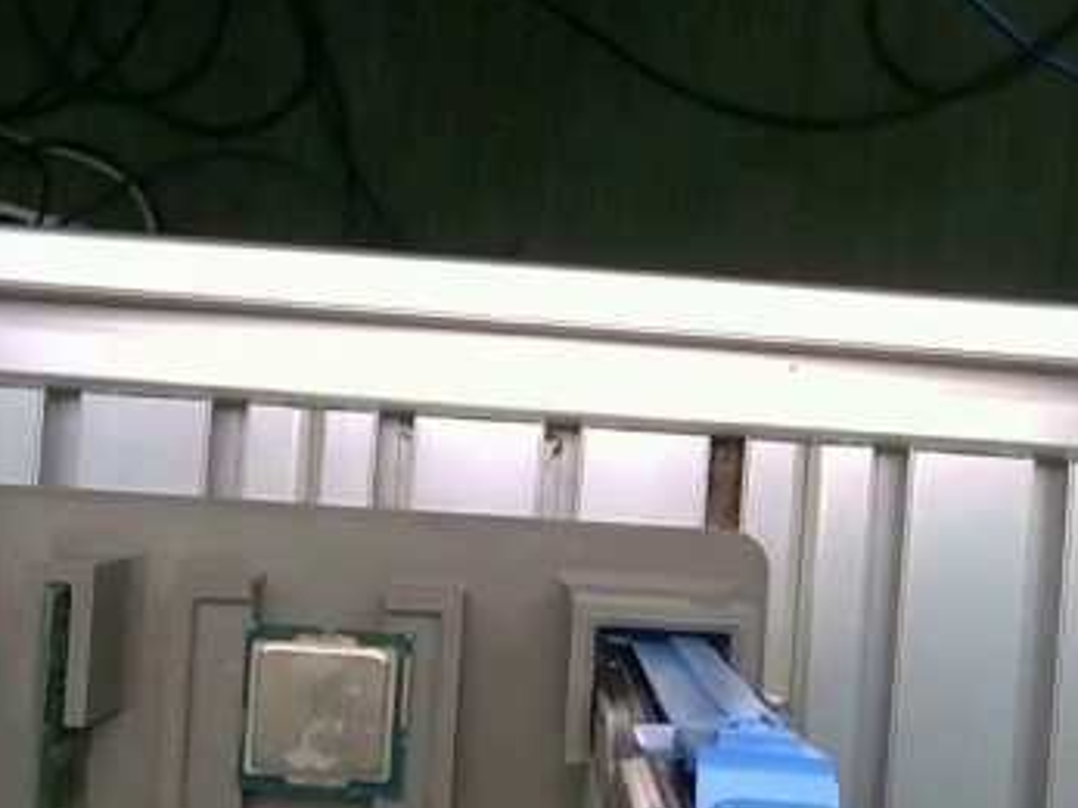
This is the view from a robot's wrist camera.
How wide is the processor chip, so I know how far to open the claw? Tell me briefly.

The processor chip: about 1.4 inches.

